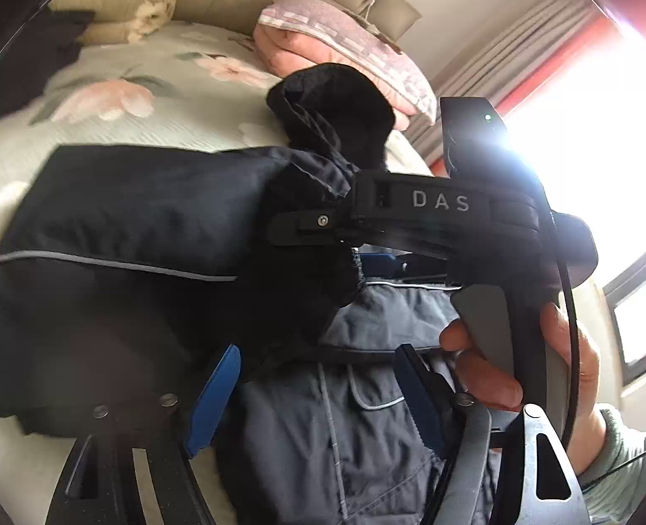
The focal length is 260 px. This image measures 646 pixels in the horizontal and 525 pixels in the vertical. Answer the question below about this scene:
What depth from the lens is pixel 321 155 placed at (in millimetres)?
358

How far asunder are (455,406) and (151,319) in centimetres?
15.6

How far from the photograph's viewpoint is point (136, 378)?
0.099 metres

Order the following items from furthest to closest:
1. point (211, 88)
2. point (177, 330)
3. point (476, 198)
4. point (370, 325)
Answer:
1. point (211, 88)
2. point (370, 325)
3. point (177, 330)
4. point (476, 198)

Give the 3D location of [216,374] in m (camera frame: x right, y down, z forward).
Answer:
(-0.039, 0.040, 0.083)

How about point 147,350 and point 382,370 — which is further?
point 382,370

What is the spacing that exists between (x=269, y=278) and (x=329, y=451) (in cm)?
13.2

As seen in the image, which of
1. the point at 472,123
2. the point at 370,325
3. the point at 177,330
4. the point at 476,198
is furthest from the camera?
the point at 370,325

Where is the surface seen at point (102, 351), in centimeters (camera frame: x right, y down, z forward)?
(-11.9, 4.6, 9.5)

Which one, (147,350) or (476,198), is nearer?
(476,198)

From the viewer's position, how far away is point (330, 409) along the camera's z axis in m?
0.172

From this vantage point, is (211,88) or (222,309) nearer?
(222,309)

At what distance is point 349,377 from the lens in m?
0.198

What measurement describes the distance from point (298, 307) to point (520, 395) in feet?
0.431

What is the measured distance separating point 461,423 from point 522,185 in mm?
100

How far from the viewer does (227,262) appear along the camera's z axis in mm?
146

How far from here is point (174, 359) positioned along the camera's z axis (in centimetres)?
12.0

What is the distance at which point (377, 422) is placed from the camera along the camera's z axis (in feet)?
0.616

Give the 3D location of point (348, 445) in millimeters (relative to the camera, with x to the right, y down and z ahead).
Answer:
(20, 140, 162)

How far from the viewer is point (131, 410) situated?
0.290 ft

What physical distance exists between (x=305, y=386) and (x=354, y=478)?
0.289 ft

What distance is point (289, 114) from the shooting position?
335 mm

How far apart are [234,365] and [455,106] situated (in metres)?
0.170
